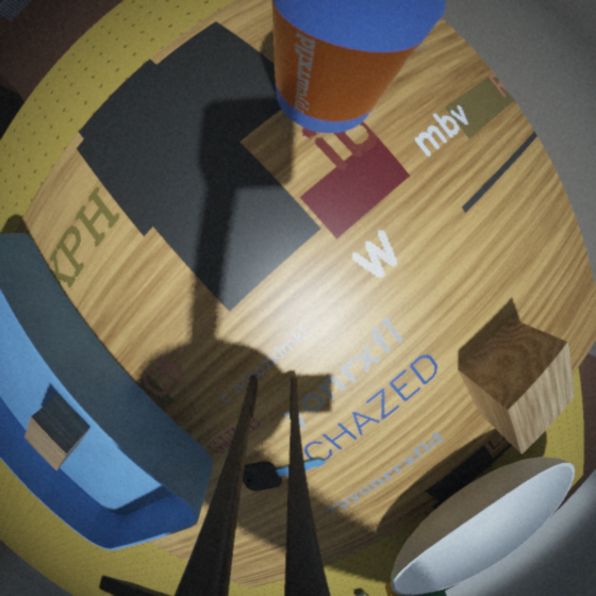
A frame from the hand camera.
Query: Is the cube at (520, 381) nearer the camera than the bowl at (483, 527) is?
(a) No (b) Yes
Result: b
Query: Is the tray at (106, 398) nearer than 0.2 metres to the camera or not?
(a) No (b) Yes
Result: b
Query: From where this photo was taken, how far away is the bottle at (344, 55)?
(a) 0.041 metres (b) 0.029 metres (c) 0.058 metres
Result: c
Query: Where along the depth axis is the surface at (442, 285), counting from the camera?
(a) 0.987 metres (b) 0.267 metres (c) 0.514 metres (d) 0.139 metres
Result: d
Query: How far does the camera sit from the key at (269, 474)?
(a) 0.077 metres (b) 0.155 metres (c) 0.626 metres (d) 0.312 metres
Result: b
Query: Depth reading at the surface at (227, 155)?
(a) 0.121 metres (b) 0.078 metres
Result: a
Query: camera to the surface at (209, 349) distance pls
(a) 0.050 metres (b) 0.084 metres (c) 0.030 metres (d) 0.139 metres
Result: d
Query: If I drew a straight line from the bowl at (483, 527) to the cube at (520, 381), how long would it be?
(a) 0.115 metres (b) 0.167 metres (c) 0.358 metres (d) 0.245 metres
Result: d
